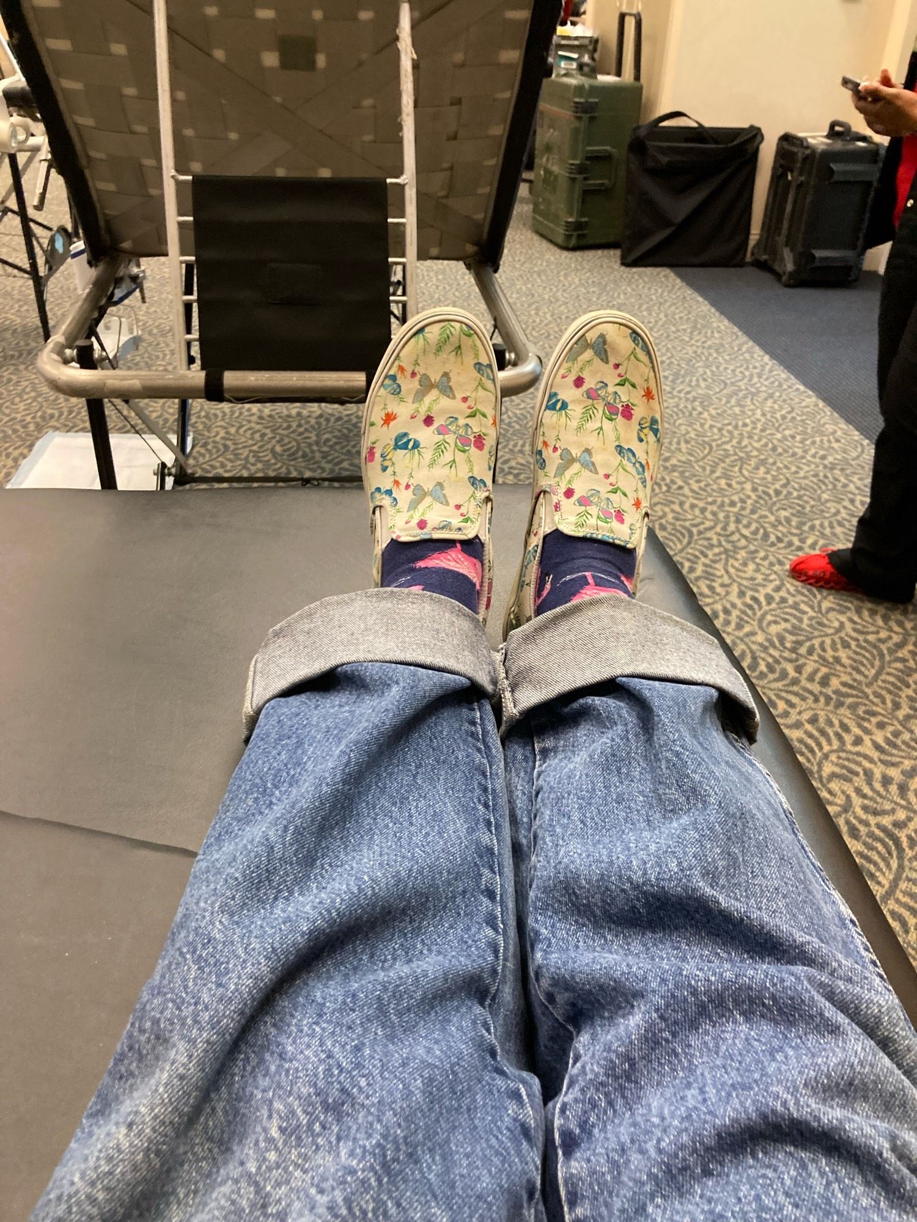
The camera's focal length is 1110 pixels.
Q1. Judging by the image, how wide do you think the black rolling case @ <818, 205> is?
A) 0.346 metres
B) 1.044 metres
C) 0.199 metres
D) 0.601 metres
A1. A

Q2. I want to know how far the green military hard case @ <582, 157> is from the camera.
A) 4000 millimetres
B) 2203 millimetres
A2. A

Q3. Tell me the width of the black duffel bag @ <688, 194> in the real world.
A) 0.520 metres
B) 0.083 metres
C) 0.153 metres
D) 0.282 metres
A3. A

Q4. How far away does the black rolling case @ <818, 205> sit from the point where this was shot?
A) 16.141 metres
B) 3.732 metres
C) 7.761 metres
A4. B

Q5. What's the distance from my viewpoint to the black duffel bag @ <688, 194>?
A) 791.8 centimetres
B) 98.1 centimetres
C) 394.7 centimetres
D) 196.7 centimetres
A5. C

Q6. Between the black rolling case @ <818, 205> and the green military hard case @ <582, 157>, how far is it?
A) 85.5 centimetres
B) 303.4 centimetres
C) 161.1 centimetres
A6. A

